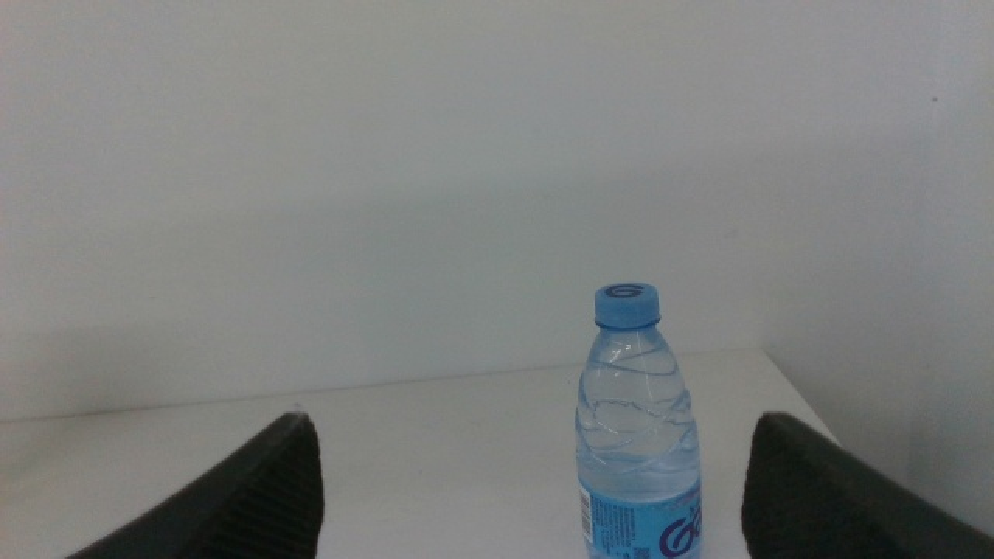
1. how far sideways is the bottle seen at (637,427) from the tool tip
6.5 centimetres right.
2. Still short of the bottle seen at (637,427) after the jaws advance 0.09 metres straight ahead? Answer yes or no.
Yes.
